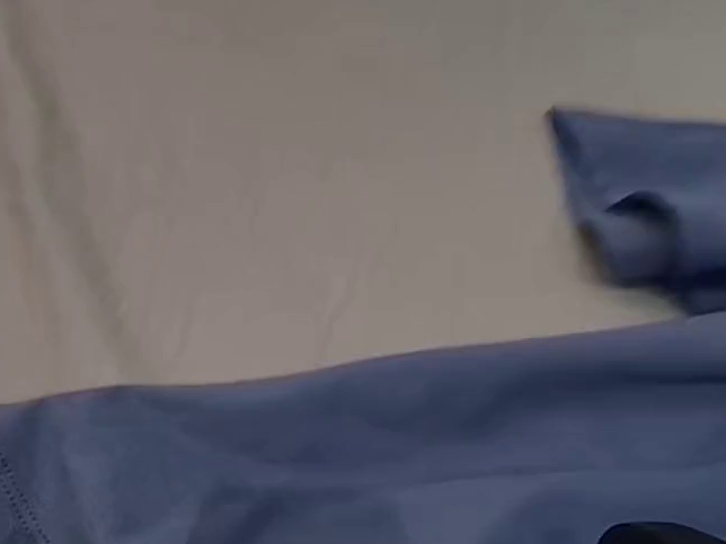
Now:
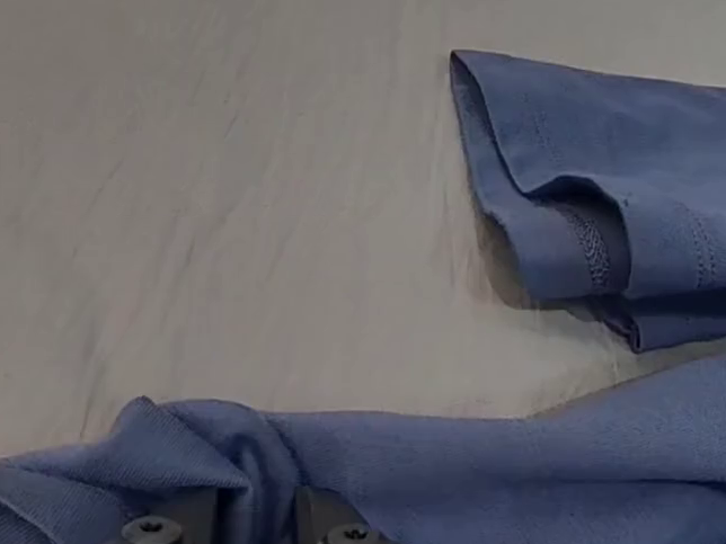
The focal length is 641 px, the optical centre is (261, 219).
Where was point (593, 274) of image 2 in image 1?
[657, 259]
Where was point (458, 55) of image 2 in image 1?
[554, 112]
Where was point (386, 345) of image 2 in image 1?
[520, 310]
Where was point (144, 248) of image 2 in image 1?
[352, 251]
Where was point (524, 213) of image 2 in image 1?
[607, 220]
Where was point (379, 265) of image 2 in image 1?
[511, 259]
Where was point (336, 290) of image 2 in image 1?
[484, 276]
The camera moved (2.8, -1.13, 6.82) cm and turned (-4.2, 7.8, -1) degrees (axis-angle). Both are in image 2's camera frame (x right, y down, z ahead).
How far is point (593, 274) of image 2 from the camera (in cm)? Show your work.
Same point in image 1: (657, 259)
Lens distortion: too large to triangulate
Depth: about 13.8 cm
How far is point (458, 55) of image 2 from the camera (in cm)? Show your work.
Same point in image 1: (554, 112)
Lens distortion: too large to triangulate
Depth: about 19.7 cm
